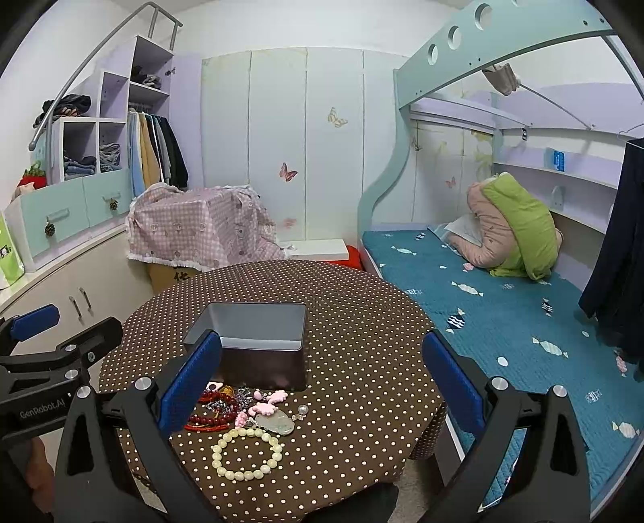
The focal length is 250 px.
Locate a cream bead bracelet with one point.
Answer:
(246, 452)

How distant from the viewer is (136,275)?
995mm

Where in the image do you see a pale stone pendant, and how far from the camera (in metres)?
[275, 422], 0.213 metres

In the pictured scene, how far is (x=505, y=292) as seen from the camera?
927 mm

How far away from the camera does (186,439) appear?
0.602 feet

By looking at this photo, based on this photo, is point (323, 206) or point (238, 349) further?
point (323, 206)

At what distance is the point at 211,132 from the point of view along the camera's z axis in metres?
1.436

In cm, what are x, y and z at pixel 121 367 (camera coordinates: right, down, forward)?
(-30.3, 16.1, 25.9)

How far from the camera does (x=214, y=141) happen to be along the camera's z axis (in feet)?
4.807

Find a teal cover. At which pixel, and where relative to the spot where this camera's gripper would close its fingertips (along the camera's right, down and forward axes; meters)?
(503, 305), offset (0.770, 0.151, 0.708)

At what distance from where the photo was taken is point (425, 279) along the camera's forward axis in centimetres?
109.2

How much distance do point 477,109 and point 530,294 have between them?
3.608 ft

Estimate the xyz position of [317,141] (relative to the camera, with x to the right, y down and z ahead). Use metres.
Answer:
(-0.025, -0.805, 1.522)

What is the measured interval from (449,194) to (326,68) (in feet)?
4.182

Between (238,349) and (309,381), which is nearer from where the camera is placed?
(238,349)

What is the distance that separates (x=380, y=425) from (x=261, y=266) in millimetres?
470

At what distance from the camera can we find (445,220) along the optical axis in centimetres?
173.7

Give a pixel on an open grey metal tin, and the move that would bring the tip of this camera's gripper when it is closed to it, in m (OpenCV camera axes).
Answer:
(257,346), offset (-0.067, 0.051, 0.113)

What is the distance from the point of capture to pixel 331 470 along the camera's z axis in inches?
6.58

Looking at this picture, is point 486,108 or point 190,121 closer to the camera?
point 486,108

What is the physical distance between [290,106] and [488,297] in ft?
5.248

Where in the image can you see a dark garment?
[620, 241]

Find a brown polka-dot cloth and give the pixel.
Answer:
(362, 322)
